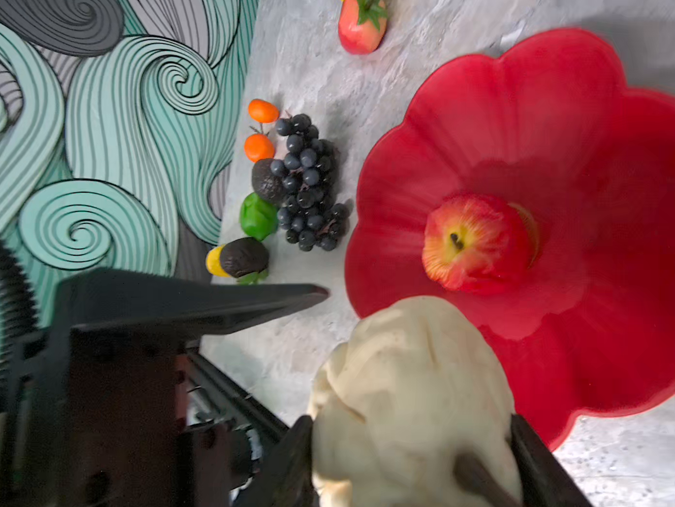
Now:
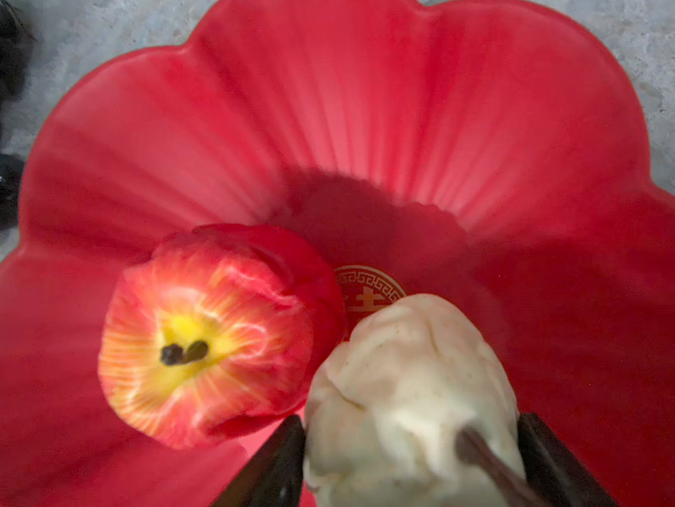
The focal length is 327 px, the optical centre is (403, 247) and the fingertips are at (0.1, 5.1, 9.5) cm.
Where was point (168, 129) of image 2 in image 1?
[404, 165]
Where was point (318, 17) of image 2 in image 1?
[453, 87]
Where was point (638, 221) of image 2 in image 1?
[633, 112]
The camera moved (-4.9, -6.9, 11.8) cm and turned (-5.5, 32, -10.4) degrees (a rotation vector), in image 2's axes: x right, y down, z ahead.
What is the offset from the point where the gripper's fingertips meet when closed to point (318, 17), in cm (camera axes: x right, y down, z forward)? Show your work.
Same point in image 1: (453, 87)
Lens distortion: small, but non-square pixels can throw off triangulation
Depth by eye ≈ 12.6 cm
Right of the camera ≈ -3.3 cm
Down from the camera ≈ -8.3 cm
Offset = (right, down, depth) - fingertips = (-3.3, -8.3, 12.6) - (0.1, 5.1, 9.5) = (-3.4, -13.4, 3.1) cm
If I closed now, would that point be between the fingertips? no
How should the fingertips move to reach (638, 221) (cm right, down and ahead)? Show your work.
Same point in image 1: (633, 112)
Lens distortion: small
With the camera's turn undone = (633, 112) rotated by (5.5, -32, 10.4) degrees = (444, 127)
Disparity in x = 444 - 638 = -194 px
Pixels from centre = 444 - 403 = 41 px
Depth = (focal length * move right - pixels from centre * move ahead) / disparity = (327 * (-4.9) - 41 * 11.8) / (-194) = (-1602.3 - 483.8) / (-194) = -2086.1 / (-194) = 10.8 cm
Right of the camera = (x - centre x) * depth / focal length = (638 - 403) * 10.8 / 327 = 7.8 cm
Down from the camera = (y - centre y) * depth / focal length = (221 - 247) * 10.8 / 327 = -0.9 cm
Offset = (right, down, depth) - fingertips = (7.8, -0.9, 10.8) - (0.1, 5.1, 9.5) = (7.7, -6.0, 1.3) cm
If I closed now, would that point be between the fingertips? no
